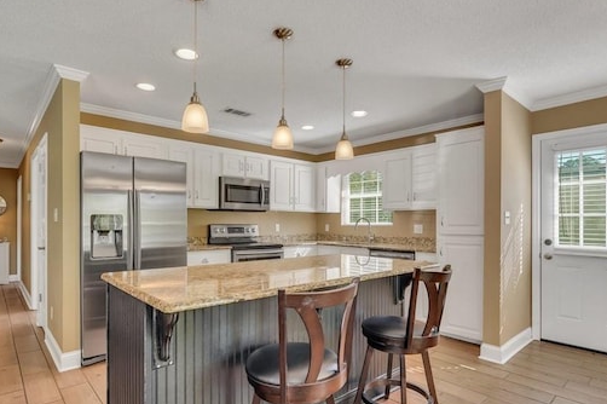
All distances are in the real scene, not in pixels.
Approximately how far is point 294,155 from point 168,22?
154 inches

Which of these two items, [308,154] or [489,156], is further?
[308,154]

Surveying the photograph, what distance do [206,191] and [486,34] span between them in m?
3.37

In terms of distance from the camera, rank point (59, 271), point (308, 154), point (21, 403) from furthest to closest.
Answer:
point (308, 154), point (59, 271), point (21, 403)

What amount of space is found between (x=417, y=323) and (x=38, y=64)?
340cm

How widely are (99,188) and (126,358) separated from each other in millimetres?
1880

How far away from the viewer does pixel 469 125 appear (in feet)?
15.0

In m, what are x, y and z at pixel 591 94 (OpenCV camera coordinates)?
(2.69, -0.99, 3.62)

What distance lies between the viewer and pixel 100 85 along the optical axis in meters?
3.33

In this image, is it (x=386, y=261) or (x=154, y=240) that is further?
(x=154, y=240)

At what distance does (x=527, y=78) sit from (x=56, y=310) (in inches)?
182

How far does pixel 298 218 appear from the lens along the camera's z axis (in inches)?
242

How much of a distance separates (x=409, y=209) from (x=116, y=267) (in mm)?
3454

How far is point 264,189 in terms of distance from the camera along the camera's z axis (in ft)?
17.0

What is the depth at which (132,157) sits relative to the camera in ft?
10.9

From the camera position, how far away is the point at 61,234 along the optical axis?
117 inches

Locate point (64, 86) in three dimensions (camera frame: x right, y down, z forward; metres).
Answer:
(-1.97, -0.94, 2.97)

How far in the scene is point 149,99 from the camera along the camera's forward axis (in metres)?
3.76

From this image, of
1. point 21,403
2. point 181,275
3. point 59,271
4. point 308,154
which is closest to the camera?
point 181,275

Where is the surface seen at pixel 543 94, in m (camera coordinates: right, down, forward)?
(2.33, -1.03, 3.74)

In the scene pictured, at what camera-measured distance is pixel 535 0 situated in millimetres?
2193

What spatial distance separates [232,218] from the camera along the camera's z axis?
521 cm

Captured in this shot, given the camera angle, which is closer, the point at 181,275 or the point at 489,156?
the point at 181,275
